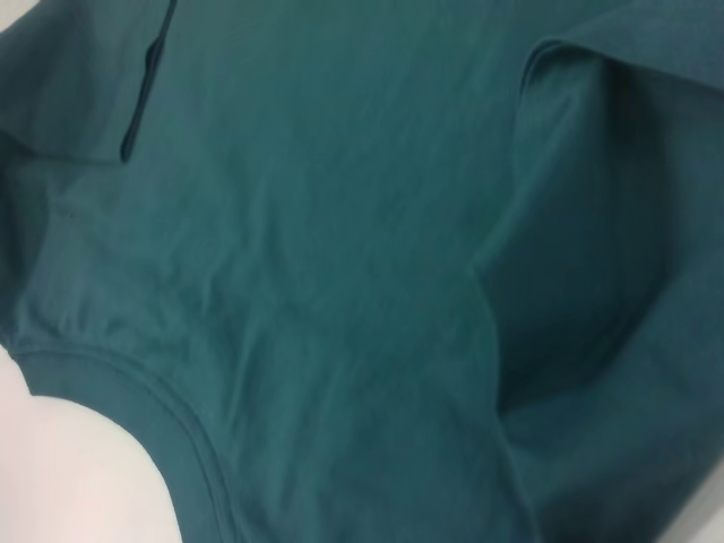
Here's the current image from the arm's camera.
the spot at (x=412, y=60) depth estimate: 28.2 centimeters
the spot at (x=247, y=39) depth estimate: 34.4 centimeters
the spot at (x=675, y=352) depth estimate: 19.6 centimeters
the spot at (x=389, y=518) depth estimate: 23.3 centimeters
